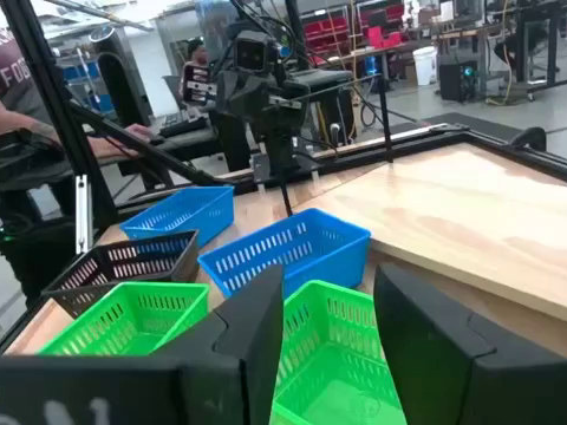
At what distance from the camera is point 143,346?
38.5 cm

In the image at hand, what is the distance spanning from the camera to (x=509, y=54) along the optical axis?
11.144 feet

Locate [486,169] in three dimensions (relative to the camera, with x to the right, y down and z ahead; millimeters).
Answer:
(338, -72, 625)

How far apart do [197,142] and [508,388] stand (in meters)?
1.189

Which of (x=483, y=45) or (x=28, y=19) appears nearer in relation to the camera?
(x=28, y=19)

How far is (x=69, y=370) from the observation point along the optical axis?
34mm

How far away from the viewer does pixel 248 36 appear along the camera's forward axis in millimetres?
560

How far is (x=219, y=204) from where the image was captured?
603 millimetres

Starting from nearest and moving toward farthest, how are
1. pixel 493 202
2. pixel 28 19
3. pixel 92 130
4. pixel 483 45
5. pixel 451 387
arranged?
1. pixel 451 387
2. pixel 493 202
3. pixel 28 19
4. pixel 92 130
5. pixel 483 45

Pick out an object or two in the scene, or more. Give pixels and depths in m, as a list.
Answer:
- green basket (338, 342): 0.309 m

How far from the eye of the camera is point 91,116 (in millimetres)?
717

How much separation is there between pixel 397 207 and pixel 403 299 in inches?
14.86

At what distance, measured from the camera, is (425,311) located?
73 mm

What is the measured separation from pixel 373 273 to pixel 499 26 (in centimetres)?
384.5

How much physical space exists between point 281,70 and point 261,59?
35 mm

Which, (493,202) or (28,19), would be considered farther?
(28,19)

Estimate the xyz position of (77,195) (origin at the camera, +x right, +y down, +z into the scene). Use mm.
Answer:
(-374, -31, 700)

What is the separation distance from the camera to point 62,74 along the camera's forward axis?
0.689 m
